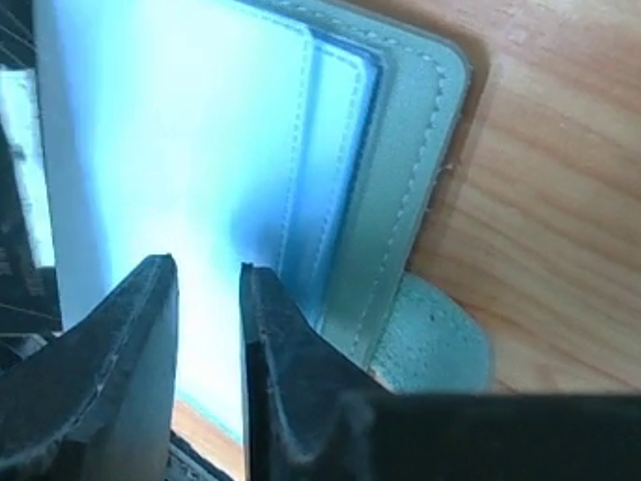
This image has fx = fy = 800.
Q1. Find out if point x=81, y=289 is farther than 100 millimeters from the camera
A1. Yes.

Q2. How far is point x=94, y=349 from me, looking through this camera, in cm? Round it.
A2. Close to 10 centimeters.

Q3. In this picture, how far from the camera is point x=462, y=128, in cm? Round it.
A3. 12 centimeters or so.

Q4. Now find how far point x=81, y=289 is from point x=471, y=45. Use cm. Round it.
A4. I'd say 10 centimeters.

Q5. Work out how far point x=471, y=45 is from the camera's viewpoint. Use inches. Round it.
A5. 5 inches.

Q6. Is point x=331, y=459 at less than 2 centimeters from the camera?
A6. No.

